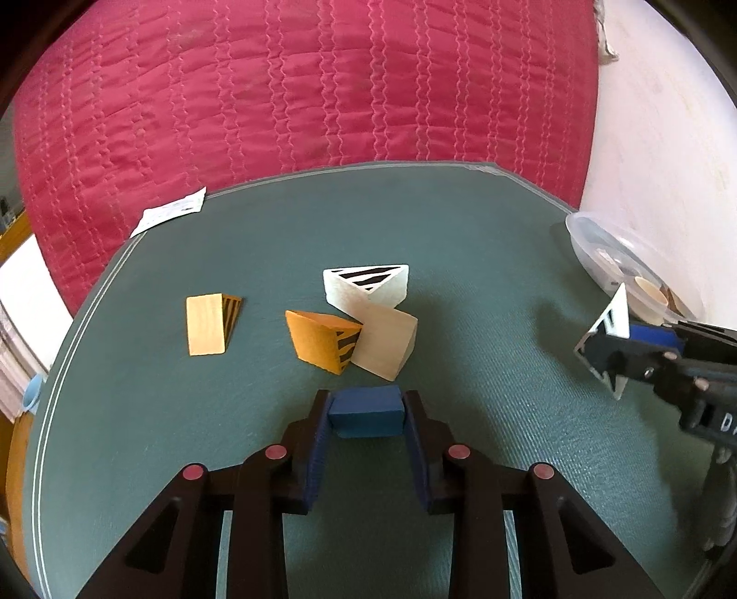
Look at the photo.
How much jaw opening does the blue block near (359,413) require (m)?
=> Close to 0.029m.
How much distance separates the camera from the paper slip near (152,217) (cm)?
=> It's 37.7cm away.
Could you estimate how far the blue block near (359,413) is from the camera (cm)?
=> 10.4cm, roughly.
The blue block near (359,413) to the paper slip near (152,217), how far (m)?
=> They're about 0.530m apart.
